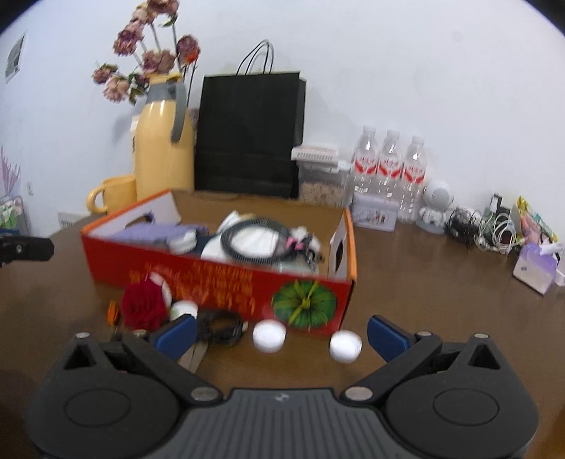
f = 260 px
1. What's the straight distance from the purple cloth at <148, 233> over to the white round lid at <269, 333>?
Approximately 21.2cm.
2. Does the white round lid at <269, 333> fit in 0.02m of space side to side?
No.
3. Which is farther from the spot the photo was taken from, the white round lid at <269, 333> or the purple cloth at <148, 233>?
The purple cloth.
